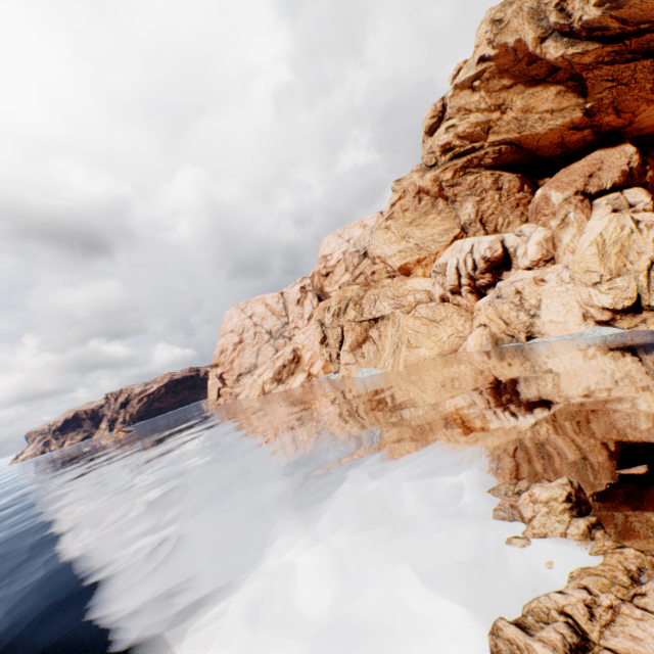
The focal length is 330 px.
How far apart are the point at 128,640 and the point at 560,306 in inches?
1433

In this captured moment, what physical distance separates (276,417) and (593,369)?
3005 centimetres

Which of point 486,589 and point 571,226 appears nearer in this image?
point 486,589

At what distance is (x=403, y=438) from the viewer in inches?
717

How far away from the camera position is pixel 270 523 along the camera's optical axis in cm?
1374

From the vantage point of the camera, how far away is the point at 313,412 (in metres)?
33.9

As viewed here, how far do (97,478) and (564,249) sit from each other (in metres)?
55.6

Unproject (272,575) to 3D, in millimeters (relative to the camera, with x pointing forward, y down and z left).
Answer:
(10375, 7895, 1735)

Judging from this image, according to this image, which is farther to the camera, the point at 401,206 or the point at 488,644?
the point at 401,206

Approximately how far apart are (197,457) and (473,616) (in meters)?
29.6

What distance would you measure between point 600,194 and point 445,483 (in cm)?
3422

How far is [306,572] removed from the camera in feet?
32.8

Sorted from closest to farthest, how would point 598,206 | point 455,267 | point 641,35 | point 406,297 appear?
point 641,35, point 598,206, point 455,267, point 406,297

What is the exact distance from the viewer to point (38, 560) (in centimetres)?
1856

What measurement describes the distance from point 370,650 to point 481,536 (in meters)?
4.10

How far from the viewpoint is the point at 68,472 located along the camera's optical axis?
5169 cm

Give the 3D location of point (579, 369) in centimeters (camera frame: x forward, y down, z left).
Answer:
(1975, 256, -1528)

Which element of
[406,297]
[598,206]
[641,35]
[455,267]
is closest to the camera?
[641,35]

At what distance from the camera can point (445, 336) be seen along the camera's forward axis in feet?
141

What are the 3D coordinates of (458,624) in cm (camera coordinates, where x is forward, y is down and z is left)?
(685, 624, -275)

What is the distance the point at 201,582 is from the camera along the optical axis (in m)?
11.3

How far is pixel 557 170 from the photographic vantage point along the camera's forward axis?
40.2m

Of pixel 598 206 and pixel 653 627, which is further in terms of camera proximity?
pixel 598 206
